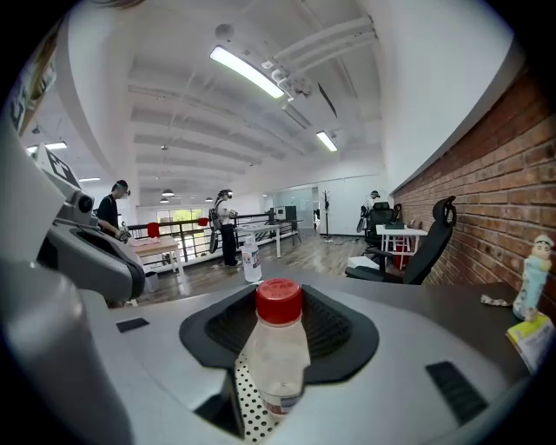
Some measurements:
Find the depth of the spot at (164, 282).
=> About 173 centimetres.
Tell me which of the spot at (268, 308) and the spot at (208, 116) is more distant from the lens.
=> The spot at (208, 116) is farther.
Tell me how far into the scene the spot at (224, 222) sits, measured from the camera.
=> It's 237 centimetres away.
